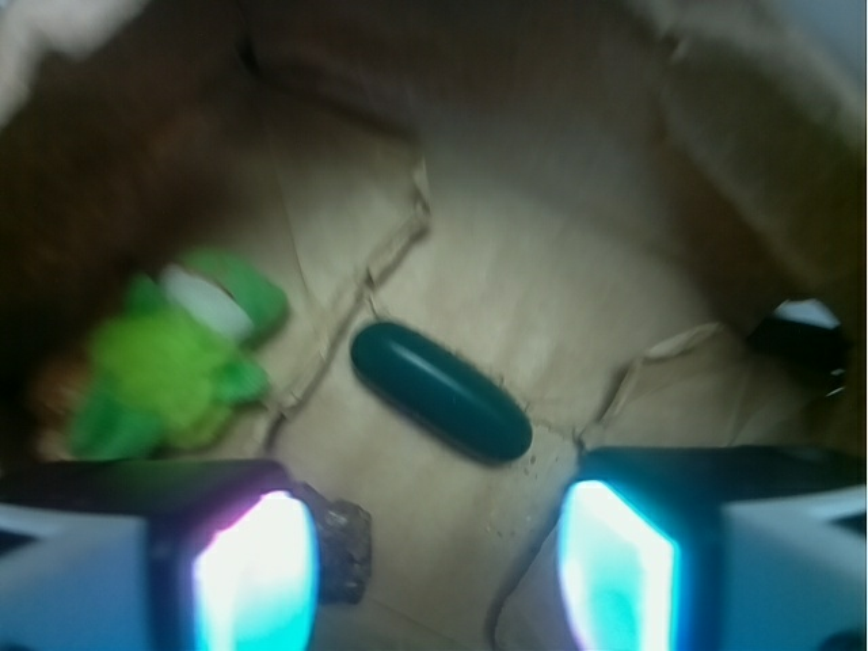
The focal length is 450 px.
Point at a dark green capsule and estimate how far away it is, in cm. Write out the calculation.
Pixel: (441, 388)
Endpoints: (357, 334), (527, 451)
Size in the image = √((527 − 357)² + (451 − 334)²) = 206 px
Actual size ≈ 7.1 cm
Depth = focal length × actual size / size in the image = 450 × 7.1 / 206 = 15.5 cm
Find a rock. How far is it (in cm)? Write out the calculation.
Pixel: (346, 547)
Endpoints: (330, 500), (357, 602)
Size in the image = √((357 − 330)² + (602 − 500)²) = 106 px
Actual size ≈ 3.6 cm
Depth = focal length × actual size / size in the image = 450 × 3.6 / 106 = 15.3 cm
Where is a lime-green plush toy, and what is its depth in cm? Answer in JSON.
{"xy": [170, 356], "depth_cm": 12.6}
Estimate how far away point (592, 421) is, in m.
0.17
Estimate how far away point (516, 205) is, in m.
0.18
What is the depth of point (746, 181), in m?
0.13
